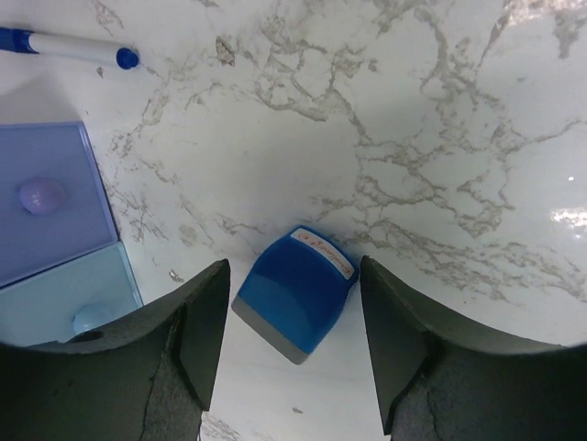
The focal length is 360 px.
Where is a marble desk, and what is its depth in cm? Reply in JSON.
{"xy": [413, 138], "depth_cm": 12.7}
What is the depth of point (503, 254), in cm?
12.6
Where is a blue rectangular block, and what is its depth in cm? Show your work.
Location: (295, 308)
Edges: (260, 335), (334, 244)
Size in the image = sqrt((334 - 260)^2 + (335 - 244)^2) = 117 px
Real size ≈ 5.0 cm
Distance from the camera = focal length * real size / size in the image = 360 * 5.0 / 117 = 15.4 cm
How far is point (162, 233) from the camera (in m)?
0.206
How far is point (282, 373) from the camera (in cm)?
19.8
